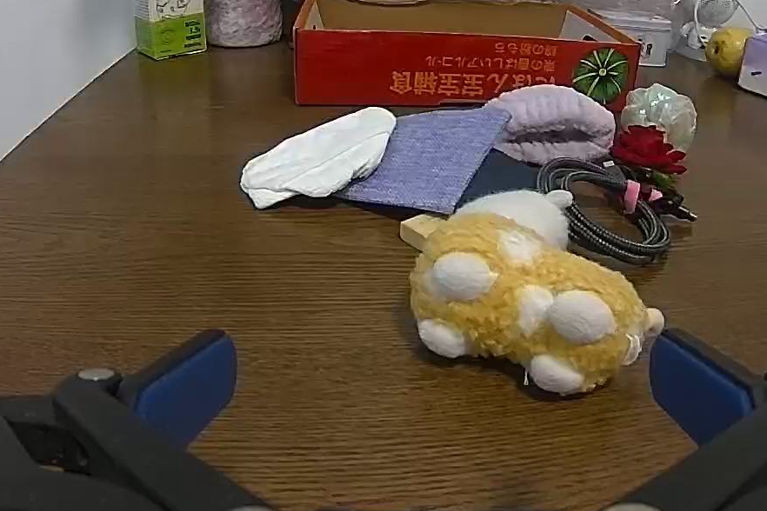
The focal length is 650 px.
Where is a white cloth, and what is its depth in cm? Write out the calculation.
Pixel: (343, 150)
Edge pixels: (246, 193), (391, 131)
Apparent span = sqrt((391 - 246)^2 + (193 - 131)^2) = 158 px
Actual span: about 10.4 cm
Distance from the camera = focal length * actual span / apparent span = 650 * 10.4 / 158 = 42.8 cm
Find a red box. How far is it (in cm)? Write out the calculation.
Pixel: (357, 49)
Edge pixels: (293, 48), (639, 56)
Apparent span = sqrt((639 - 293)^2 + (56 - 48)^2) = 346 px
Actual span: about 32.6 cm
Distance from the camera = focal length * actual span / apparent span = 650 * 32.6 / 346 = 61.2 cm
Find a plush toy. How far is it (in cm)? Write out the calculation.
Pixel: (497, 284)
Edge pixels: (455, 213), (589, 390)
Apparent span = sqrt((589 - 455)^2 + (390 - 213)^2) = 222 px
Actual span: about 9.6 cm
Distance from the camera = focal length * actual span / apparent span = 650 * 9.6 / 222 = 28.1 cm
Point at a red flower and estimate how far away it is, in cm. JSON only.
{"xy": [643, 147], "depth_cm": 46.2}
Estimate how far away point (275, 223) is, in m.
0.38
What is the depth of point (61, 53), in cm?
86.5
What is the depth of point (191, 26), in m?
0.74
